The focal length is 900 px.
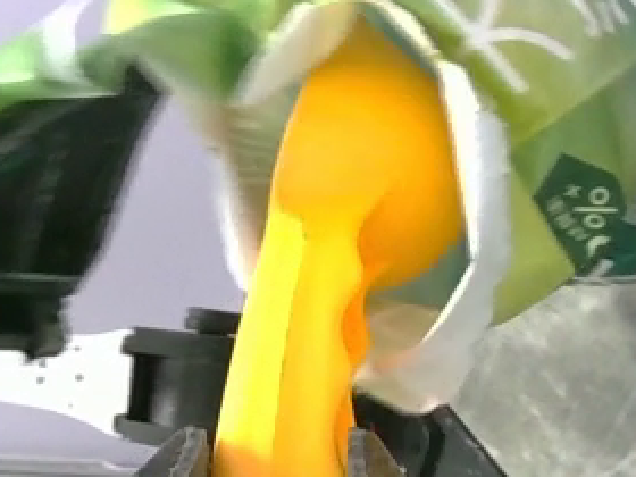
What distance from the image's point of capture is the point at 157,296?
2.717 feet

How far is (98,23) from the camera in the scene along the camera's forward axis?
0.738 feet

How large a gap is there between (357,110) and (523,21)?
0.137 ft

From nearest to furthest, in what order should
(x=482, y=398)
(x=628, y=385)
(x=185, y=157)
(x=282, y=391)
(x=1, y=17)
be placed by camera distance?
(x=282, y=391)
(x=628, y=385)
(x=482, y=398)
(x=1, y=17)
(x=185, y=157)

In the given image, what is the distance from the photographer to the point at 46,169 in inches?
10.66

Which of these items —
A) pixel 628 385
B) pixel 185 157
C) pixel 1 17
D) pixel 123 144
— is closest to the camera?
pixel 123 144

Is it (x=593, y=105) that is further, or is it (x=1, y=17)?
(x=1, y=17)

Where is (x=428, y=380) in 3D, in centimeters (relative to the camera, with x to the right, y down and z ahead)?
(2.3, 3.0, 18.8)

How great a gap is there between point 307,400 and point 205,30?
0.11 meters

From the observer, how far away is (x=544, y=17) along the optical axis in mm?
206

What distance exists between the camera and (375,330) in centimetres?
18.9

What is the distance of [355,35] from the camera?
216 mm

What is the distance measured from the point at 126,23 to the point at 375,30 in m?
0.06

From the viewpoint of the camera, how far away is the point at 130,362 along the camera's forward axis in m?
0.51

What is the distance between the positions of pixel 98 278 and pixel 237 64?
0.62 metres

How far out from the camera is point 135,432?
497 mm

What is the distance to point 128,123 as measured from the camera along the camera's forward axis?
0.896 feet

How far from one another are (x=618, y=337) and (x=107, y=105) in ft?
0.72

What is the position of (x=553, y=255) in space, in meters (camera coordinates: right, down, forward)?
(0.054, 0.004, 0.206)

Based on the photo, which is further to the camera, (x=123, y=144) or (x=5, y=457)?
(x=5, y=457)

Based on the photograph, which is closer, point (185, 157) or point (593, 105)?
point (593, 105)

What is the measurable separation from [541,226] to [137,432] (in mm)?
351

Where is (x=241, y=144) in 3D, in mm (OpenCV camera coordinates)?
(-19, -23, 226)
